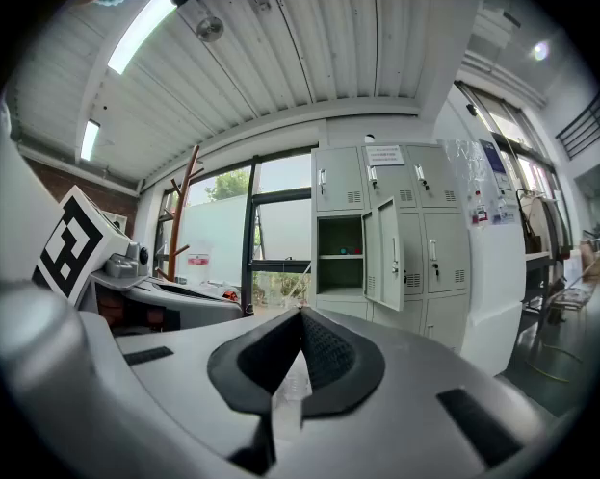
true distance the door at (388, 253) to the spot at (313, 141) (m): 1.75
the spot at (313, 141) depth from viewpoint (m): 1.65
camera-to-door at (388, 253) distance (m): 0.51
foreground pick, the spot at (400, 124) vs the spot at (200, 211): spot at (400, 124)
d(the spot at (268, 161), the spot at (400, 124)) (m): 1.74
farthest of the spot at (170, 209) and the spot at (422, 252): spot at (170, 209)
